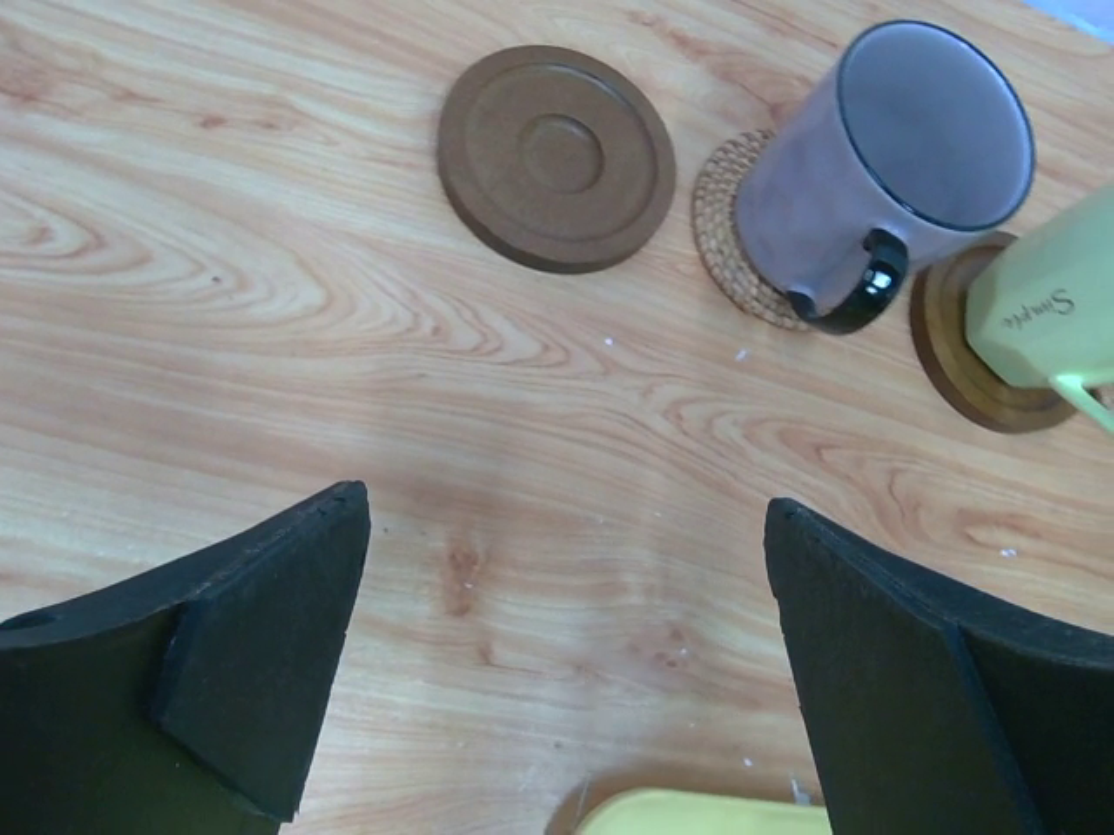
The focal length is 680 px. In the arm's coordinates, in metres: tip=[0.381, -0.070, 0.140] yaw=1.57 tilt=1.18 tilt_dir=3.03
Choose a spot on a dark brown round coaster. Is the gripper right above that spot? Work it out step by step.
Dark brown round coaster: at (554, 148)
Where the gripper would land: (485, 560)
Error right in the image ≈ 0.019 m
Error up in the image ≈ 0.182 m
Image right, in the arm's axes = (cos(yaw), sin(yaw)) = (cos(1.57), sin(1.57)) = (0.001, 1.000)
Image up, in the arm's axes = (-sin(yaw), cos(yaw)) = (-1.000, 0.001)
Move = error right × image right + error up × image up = 0.019 × (0.001, 1.000) + 0.182 × (-1.000, 0.001) = (-0.182, 0.019) m
Goal = tip + move = (0.381, -0.070) + (-0.182, 0.019) = (0.199, -0.051) m
Length of the move = √((-0.182)² + 0.019²) = 0.183 m
Lined up (within 0.02 m)? 0.183 ≥ 0.02, so no
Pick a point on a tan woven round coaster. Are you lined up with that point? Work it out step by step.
Tan woven round coaster: at (724, 260)
Where the gripper would land: (485, 560)
Error right in the image ≈ 0.103 m
Error up in the image ≈ 0.142 m
Image right, in the arm's axes = (cos(yaw), sin(yaw)) = (cos(1.57), sin(1.57)) = (0.001, 1.000)
Image up, in the arm's axes = (-sin(yaw), cos(yaw)) = (-1.000, 0.001)
Move = error right × image right + error up × image up = 0.103 × (0.001, 1.000) + 0.142 × (-1.000, 0.001) = (-0.142, 0.103) m
Goal = tip + move = (0.381, -0.070) + (-0.142, 0.103) = (0.239, 0.033) m
Length of the move = √((-0.142)² + 0.103²) = 0.175 m
Lined up (within 0.02 m)? 0.175 ≥ 0.02, so no
